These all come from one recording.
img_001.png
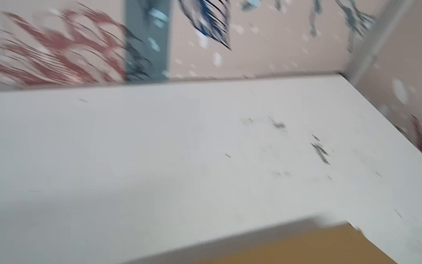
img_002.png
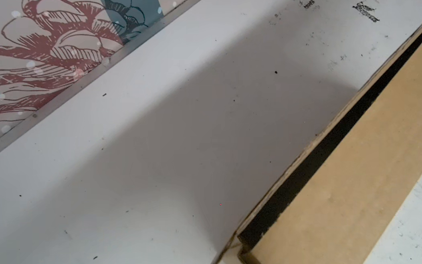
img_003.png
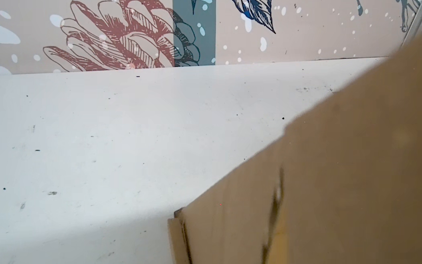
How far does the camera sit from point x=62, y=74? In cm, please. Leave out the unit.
44.5

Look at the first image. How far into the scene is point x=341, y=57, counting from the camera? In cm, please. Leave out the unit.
77.5

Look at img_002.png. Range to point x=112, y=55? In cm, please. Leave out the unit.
45.5

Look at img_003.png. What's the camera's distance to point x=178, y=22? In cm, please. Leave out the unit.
52.1

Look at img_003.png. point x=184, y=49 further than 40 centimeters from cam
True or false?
True.

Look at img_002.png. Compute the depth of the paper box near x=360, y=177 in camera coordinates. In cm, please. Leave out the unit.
15.5

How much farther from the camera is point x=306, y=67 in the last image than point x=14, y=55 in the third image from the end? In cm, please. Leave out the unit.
13.3

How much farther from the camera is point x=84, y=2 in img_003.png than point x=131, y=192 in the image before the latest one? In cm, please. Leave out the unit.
12.3

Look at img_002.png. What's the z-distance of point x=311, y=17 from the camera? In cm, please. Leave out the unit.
44.2

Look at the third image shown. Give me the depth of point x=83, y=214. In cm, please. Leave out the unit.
24.1

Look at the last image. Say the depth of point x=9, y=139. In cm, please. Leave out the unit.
31.2

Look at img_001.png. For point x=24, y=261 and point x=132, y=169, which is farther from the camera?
point x=132, y=169

